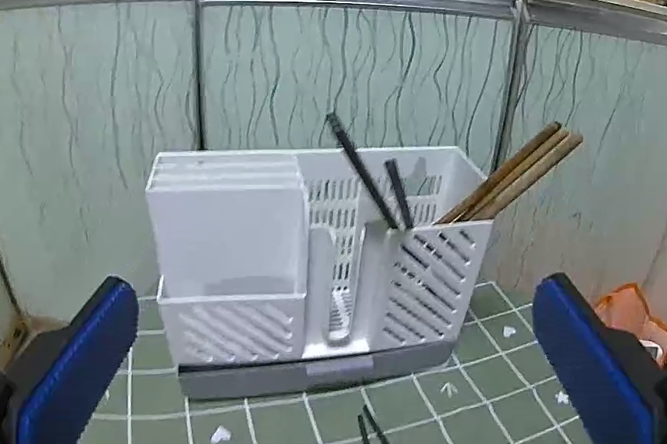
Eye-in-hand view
Input: Hey, how wide's the white utensil holder? Report lengths in centimetres. Leave out the unit.
Output: 16.5
Input: I need the actual distance from the chopstick seen at (387,217) to the white utensil holder seen at (239,220), not the on-screen one. Report lengths in centimetres. Leave out the unit.
Output: 9.7
Input: distance from camera to the white utensil holder? Report lengths in centimetres. Leave out the unit.
Output: 31.4
